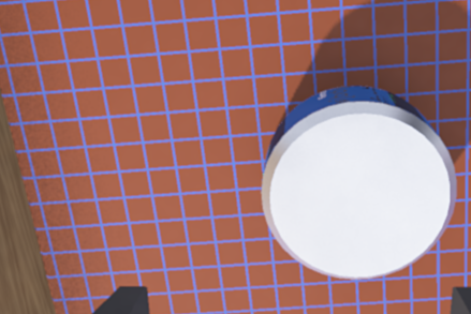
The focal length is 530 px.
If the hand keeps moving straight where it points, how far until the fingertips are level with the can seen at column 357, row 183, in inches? 3.9
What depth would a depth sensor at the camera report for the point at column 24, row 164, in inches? 10.2
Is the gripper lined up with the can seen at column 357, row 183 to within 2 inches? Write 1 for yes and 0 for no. 1
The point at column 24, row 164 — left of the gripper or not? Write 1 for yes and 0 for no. 1
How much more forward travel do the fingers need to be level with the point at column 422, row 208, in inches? 3.9
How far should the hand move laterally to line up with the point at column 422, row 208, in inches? right by 2.1
